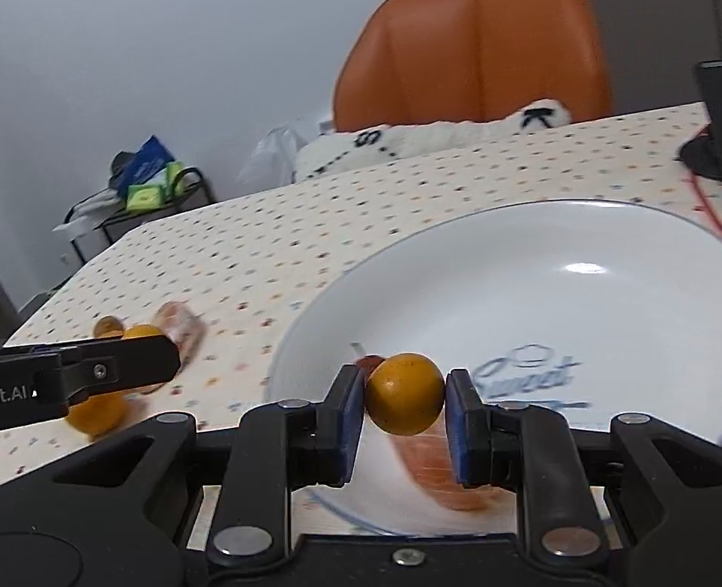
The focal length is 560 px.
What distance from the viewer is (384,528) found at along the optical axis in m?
0.162

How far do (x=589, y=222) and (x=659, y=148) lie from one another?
182 mm

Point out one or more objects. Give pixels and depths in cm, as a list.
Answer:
- white plate (655,292): 23.0 cm

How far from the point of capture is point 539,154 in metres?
0.452

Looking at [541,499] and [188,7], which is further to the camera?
[188,7]

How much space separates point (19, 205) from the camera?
236.0 centimetres

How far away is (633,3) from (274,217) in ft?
4.764

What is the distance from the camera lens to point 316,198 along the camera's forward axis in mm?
535

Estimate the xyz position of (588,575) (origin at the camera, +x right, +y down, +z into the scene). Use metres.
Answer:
(0.024, 0.031, 0.052)

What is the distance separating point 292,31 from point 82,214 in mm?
1055

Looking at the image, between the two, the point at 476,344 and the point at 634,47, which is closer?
the point at 476,344

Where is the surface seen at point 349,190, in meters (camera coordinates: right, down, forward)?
(-0.012, -0.097, 0.523)

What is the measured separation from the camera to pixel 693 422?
16.0 centimetres

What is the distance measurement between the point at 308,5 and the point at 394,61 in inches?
37.33

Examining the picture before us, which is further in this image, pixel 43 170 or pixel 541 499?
pixel 43 170

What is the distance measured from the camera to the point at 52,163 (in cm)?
217.6

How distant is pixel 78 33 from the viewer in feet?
5.934

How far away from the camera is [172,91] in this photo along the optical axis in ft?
6.133
